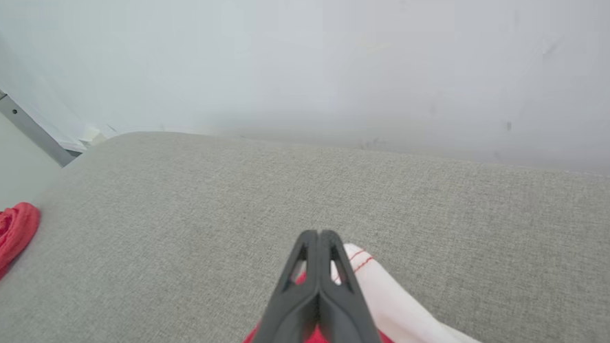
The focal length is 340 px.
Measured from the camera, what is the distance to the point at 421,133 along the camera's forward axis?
456mm

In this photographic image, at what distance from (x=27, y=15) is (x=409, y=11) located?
2.751 ft

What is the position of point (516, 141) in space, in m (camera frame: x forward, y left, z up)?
(0.394, -0.254, 0.036)

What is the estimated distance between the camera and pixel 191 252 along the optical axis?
0.840 ft

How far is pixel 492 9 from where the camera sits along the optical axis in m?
0.312

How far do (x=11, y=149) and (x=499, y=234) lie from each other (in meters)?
1.171

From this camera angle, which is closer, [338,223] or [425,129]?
[338,223]

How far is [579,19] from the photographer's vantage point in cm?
28.1

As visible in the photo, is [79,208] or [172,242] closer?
[172,242]

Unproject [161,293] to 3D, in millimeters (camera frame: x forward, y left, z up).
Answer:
(235, 100, -85)

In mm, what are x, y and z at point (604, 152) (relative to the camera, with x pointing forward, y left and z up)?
(349, -328, 21)

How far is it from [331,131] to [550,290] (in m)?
0.412

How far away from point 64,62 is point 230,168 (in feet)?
2.451

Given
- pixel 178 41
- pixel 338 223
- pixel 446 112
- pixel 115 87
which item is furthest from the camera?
pixel 115 87

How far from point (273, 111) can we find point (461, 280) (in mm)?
456

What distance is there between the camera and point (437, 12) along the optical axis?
0.339 meters

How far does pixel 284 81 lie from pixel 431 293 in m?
0.408

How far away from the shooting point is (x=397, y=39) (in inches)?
14.96

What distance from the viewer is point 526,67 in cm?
33.2

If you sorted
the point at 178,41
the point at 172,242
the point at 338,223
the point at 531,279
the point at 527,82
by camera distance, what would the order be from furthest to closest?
the point at 178,41, the point at 527,82, the point at 172,242, the point at 338,223, the point at 531,279

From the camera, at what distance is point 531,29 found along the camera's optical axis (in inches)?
12.04

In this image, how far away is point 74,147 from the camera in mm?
1053
